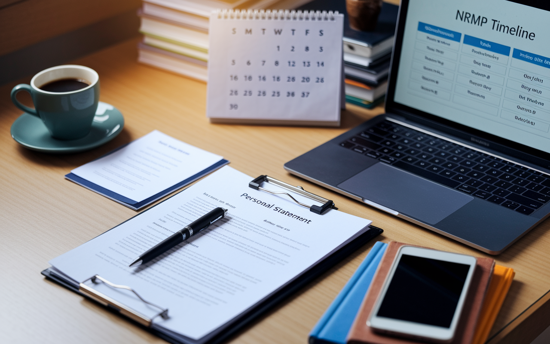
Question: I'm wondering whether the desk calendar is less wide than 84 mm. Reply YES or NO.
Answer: NO.

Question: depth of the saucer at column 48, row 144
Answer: 955 mm.

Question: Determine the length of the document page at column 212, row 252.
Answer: 316 mm.

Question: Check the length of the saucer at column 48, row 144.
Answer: 138 mm.

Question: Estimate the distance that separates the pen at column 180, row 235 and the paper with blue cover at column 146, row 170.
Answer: 155 mm.

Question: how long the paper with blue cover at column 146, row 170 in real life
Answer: 190 mm.

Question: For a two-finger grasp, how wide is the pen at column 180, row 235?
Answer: 11 mm.

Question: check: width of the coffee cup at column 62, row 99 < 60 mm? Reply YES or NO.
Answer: NO.

